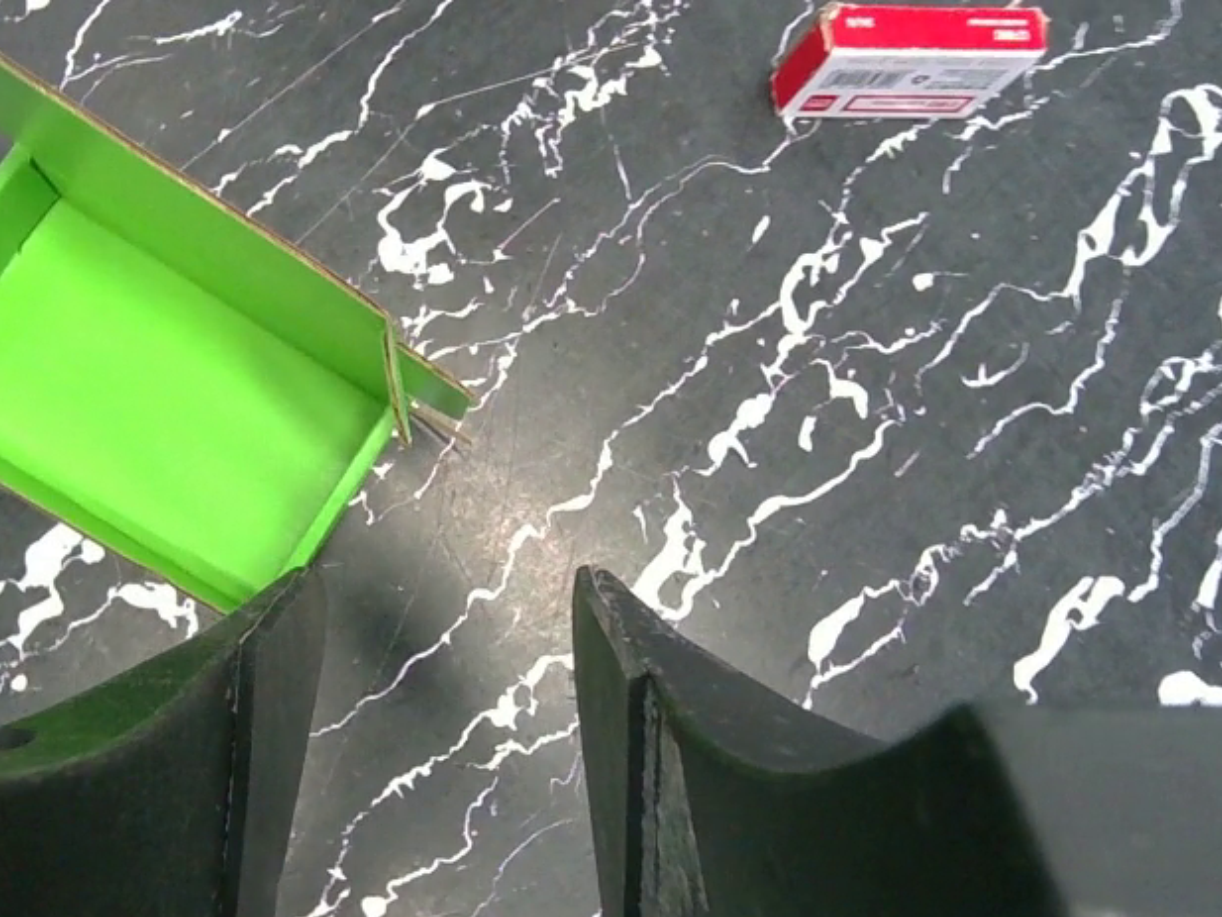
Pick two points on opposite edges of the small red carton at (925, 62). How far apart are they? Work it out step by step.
Real span ≈ 7.5 cm
Endpoints: (786, 58), (1031, 66)
Span in the image = √((1031 - 786)² + (66 - 58)²) = 245 px
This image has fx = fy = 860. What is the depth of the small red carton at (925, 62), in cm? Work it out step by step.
Depth = focal length · real span / span in the image = 860 · 7.5 / 245 = 26.3 cm
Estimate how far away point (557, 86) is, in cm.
27.8
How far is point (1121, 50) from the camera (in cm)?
30.4
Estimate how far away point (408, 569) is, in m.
0.263
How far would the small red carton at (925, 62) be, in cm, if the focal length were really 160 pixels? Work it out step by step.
Depth = focal length · real span / span in the image = 160 · 7.5 / 245 = 4.9 cm
